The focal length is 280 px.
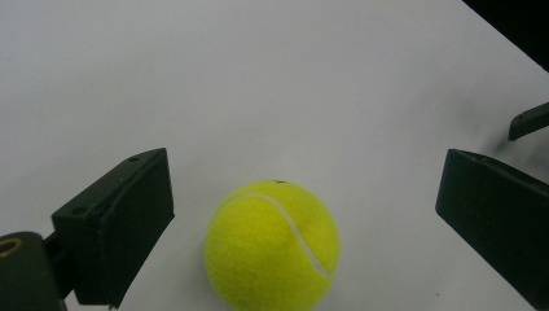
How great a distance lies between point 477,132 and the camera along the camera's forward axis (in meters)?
0.277

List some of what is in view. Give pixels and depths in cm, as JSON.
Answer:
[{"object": "ball", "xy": [272, 246], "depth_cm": 11.3}]

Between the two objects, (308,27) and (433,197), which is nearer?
(433,197)

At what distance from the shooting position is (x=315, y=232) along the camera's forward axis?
0.398 feet

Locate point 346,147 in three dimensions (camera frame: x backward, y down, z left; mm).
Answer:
(-224, -7, -57)

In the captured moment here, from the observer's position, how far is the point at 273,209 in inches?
4.77

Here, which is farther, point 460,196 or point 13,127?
point 13,127

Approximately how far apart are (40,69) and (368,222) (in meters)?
0.243

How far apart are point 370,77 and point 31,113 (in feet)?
0.859

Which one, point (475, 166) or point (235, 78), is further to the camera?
point (235, 78)

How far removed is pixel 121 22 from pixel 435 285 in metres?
0.301

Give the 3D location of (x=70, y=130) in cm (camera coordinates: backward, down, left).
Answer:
(-17.1, -1.6, 12.5)

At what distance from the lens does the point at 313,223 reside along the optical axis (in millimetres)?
123

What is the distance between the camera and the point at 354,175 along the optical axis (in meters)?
0.215

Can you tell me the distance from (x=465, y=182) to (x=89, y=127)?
197mm

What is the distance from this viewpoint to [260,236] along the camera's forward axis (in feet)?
0.377

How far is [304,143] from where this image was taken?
21.5 cm

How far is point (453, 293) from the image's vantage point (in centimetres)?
19.9
